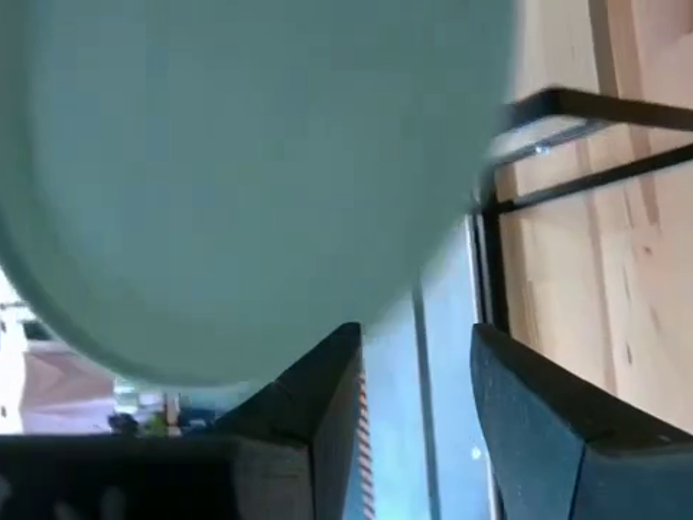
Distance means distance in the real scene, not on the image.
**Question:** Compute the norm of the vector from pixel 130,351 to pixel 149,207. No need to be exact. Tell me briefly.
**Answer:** 2 inches or so.

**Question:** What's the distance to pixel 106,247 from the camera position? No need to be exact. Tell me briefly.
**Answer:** Roughly 7 inches from the viewpoint.

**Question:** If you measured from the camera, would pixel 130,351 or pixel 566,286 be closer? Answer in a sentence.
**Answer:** Pixel 130,351 is closer to the camera.

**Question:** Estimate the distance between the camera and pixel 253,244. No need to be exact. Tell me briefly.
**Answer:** 7 inches from the camera.

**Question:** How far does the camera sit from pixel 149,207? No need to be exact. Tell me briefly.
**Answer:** Somewhere near 7 inches.

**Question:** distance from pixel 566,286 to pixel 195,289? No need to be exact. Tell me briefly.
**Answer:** Around 11 inches, point to point.

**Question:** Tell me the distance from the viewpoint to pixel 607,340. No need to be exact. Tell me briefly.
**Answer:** Looks like 13 inches.

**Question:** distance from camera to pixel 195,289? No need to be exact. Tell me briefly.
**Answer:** 7 inches.

